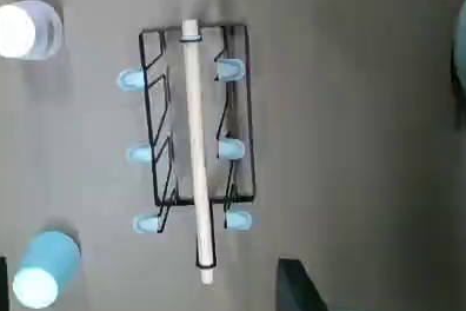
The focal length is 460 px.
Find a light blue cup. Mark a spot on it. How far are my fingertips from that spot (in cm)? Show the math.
Where the fingertips would meet: pixel (145, 265), depth ≈ 15.6 cm
Light blue cup: pixel (51, 263), depth ≈ 56.5 cm
Ahead = object depth - fingertip depth = 56.5 - 15.6 = 40.9 cm
Right of the fingertips ≈ -13.8 cm
Down from the fingertips ≈ 13.0 cm
Straight-line distance = √(ahead² + right² + down²) = √(40.9² + (-13.8)² + 13.0²) = 45.1 cm
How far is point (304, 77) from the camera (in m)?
0.572
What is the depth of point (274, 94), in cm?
57.9
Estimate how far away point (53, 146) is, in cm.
60.6
